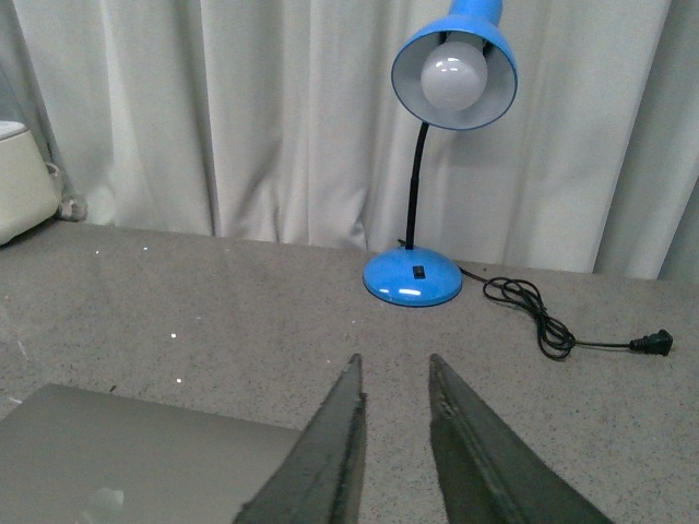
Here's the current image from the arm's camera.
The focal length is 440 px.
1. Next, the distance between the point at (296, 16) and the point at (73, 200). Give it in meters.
0.568
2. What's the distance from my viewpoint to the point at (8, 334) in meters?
0.537
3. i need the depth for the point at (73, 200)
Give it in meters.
0.835
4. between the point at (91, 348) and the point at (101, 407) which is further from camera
point at (91, 348)
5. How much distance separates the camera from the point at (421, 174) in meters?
0.624
